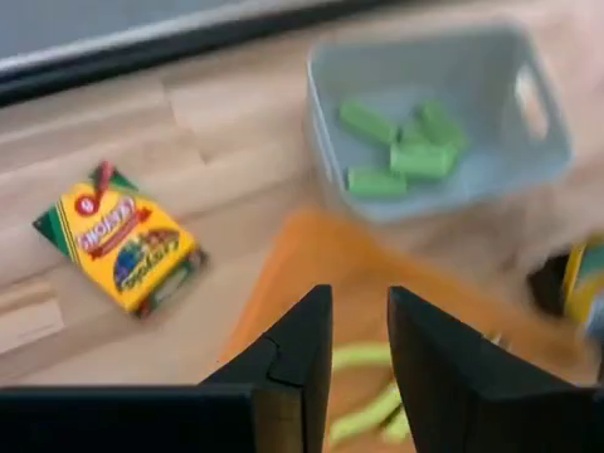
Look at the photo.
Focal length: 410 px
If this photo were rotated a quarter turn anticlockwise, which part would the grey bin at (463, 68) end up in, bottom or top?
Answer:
top
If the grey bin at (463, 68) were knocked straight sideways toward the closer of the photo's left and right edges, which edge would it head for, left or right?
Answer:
right
